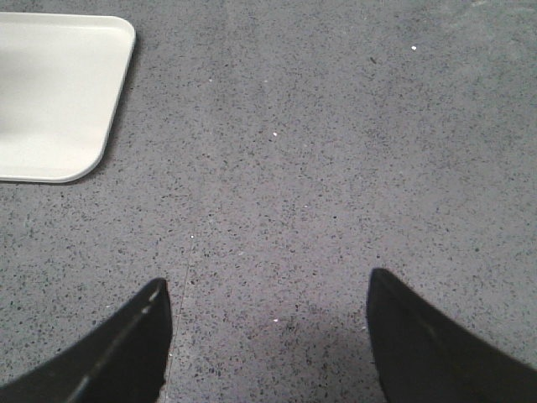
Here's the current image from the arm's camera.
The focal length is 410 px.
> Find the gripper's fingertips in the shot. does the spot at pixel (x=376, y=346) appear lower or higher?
lower
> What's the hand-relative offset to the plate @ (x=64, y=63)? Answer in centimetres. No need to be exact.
left: 22, up: 4, forward: 36
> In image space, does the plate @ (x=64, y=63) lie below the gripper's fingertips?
no
